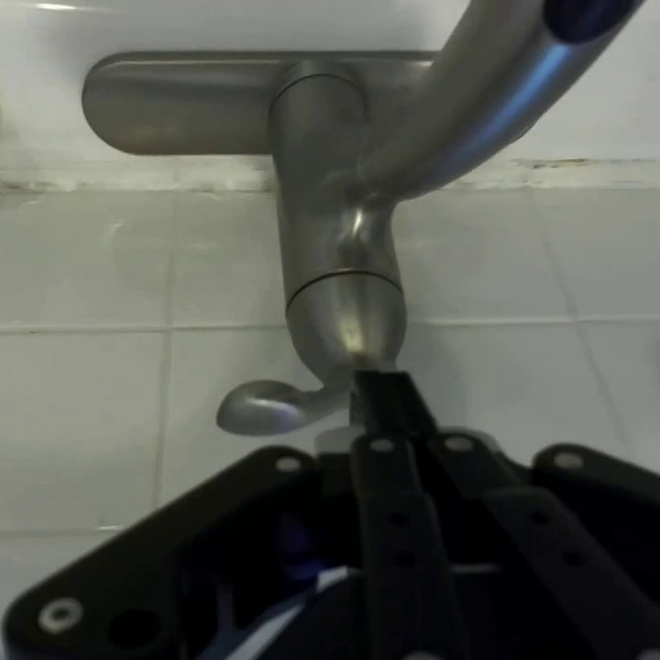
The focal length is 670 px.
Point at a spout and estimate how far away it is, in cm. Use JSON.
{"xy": [523, 47], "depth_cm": 15.4}
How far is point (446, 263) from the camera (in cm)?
39.5
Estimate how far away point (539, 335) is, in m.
0.362
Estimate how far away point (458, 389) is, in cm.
34.0
